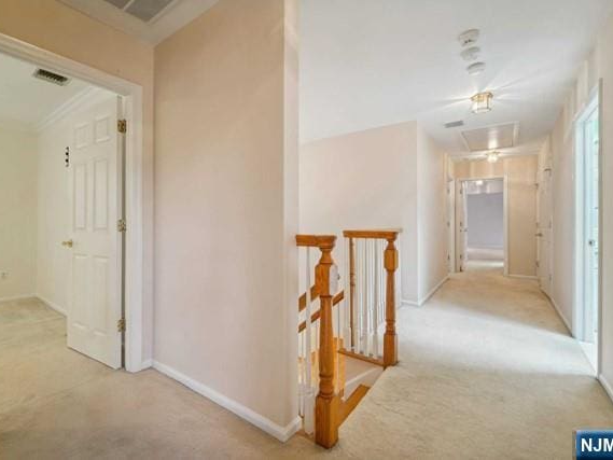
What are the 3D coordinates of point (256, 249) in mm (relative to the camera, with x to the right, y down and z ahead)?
(-276, 106, 1546)

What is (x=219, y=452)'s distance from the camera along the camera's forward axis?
1.35m

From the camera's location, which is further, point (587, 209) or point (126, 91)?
point (587, 209)

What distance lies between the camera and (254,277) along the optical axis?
5.10ft

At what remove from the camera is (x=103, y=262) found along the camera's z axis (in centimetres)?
217

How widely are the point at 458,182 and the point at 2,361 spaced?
7.68m

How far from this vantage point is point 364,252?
255 cm

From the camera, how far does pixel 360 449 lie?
55.0 inches

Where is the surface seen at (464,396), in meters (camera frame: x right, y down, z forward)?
(1.00, 1.06, 1.84)

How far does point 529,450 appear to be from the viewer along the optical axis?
1417 mm

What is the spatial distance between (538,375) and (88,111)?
414cm

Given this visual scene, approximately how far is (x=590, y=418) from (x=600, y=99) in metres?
2.02

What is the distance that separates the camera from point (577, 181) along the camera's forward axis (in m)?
2.73

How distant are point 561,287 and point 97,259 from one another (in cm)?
482

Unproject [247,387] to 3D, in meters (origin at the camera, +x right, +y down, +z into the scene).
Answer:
(-0.34, 0.89, 1.60)

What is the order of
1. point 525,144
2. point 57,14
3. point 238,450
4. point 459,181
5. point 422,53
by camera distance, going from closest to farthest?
point 238,450, point 57,14, point 422,53, point 525,144, point 459,181

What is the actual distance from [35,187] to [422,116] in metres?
5.62

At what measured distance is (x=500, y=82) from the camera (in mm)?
2817

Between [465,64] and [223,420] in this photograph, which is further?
[465,64]

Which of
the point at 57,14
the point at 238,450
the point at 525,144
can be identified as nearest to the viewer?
the point at 238,450

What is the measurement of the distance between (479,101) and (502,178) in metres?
3.94

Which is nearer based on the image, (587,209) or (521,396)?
(521,396)

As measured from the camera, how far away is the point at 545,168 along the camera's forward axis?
4477 millimetres
